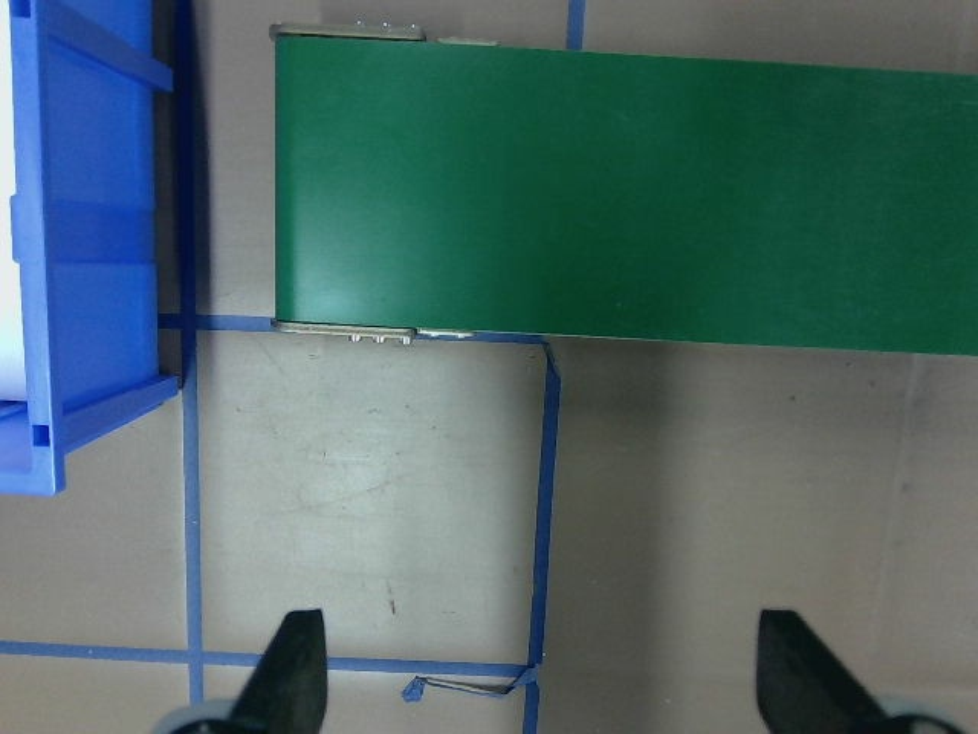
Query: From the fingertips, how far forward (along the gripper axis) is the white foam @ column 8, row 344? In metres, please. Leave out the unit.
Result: 0.279
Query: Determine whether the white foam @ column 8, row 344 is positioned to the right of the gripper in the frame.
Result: no
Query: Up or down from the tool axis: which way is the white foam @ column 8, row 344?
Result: up
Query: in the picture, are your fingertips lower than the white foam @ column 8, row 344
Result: yes
